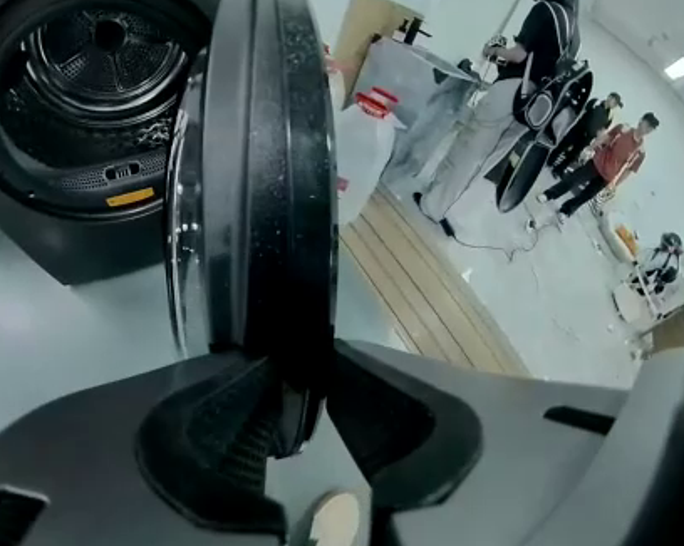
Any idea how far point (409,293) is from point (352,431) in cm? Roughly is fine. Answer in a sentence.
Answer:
Going straight from point (409,293) to point (352,431) covers 101 centimeters.
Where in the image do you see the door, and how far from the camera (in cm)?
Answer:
(262,166), 6 centimeters
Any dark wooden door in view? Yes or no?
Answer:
no
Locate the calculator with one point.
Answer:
I can't spot any calculator.
